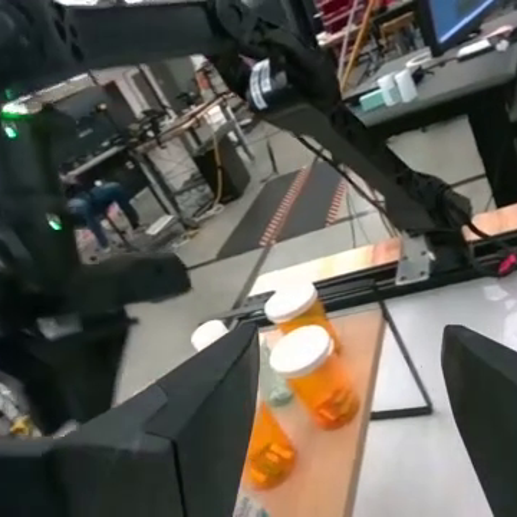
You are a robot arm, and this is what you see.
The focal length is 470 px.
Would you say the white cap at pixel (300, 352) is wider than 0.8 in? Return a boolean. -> True
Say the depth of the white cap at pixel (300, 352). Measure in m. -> Somewhere near 0.323 m.
